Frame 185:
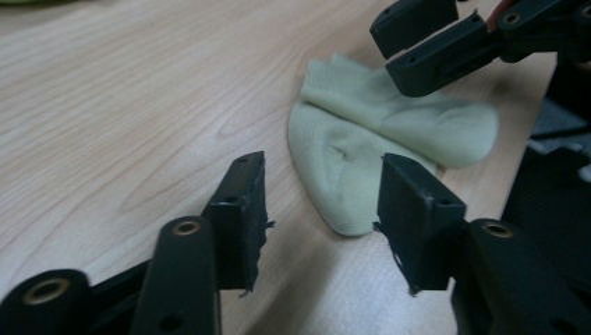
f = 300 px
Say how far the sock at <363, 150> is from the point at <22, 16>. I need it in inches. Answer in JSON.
{"result_in": 7.1}

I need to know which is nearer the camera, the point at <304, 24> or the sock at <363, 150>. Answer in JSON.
{"result": "sock at <363, 150>"}

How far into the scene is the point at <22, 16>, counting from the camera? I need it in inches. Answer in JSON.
{"result_in": 5.9}

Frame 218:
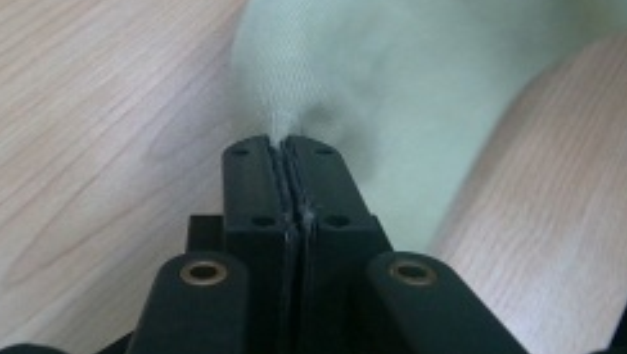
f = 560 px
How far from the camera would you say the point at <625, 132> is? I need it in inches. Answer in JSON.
{"result_in": 8.1}

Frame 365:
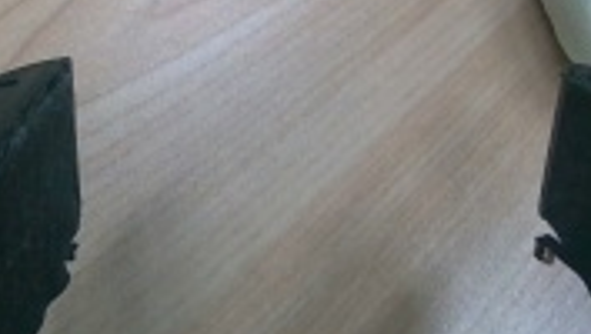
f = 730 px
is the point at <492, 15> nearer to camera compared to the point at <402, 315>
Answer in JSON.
{"result": false}

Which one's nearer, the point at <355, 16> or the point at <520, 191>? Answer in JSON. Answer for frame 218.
{"result": "point at <355, 16>"}

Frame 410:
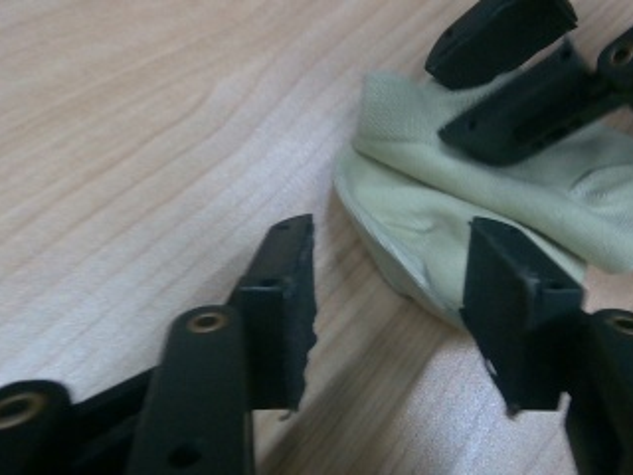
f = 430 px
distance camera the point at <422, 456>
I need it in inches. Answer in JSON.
{"result_in": 3.9}

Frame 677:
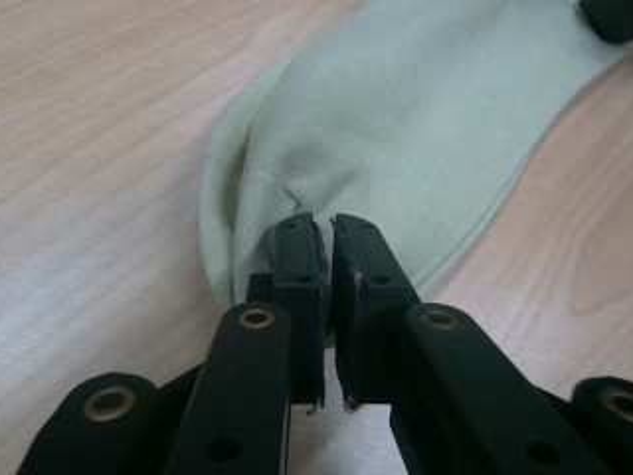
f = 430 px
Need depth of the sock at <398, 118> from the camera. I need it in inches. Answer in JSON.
{"result_in": 4.7}

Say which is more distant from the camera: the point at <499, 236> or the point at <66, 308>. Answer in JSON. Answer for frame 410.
{"result": "point at <66, 308>"}

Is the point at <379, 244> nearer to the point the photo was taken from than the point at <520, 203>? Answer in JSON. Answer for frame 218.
{"result": true}

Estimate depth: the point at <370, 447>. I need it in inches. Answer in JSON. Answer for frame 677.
{"result_in": 4.1}

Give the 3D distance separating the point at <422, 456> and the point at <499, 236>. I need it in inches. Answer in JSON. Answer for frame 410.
{"result_in": 2.2}

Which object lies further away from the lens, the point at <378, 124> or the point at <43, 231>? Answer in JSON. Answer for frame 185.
{"result": "point at <378, 124>"}

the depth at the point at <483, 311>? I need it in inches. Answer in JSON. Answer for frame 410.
{"result_in": 3.2}

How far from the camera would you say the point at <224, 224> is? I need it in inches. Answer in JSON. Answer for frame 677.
{"result_in": 3.9}

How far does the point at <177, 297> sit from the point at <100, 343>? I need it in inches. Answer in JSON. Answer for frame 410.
{"result_in": 0.8}

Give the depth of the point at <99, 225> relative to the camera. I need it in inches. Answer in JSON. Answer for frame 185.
{"result_in": 4.3}

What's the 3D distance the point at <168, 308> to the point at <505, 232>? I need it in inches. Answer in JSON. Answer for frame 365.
{"result_in": 2.3}

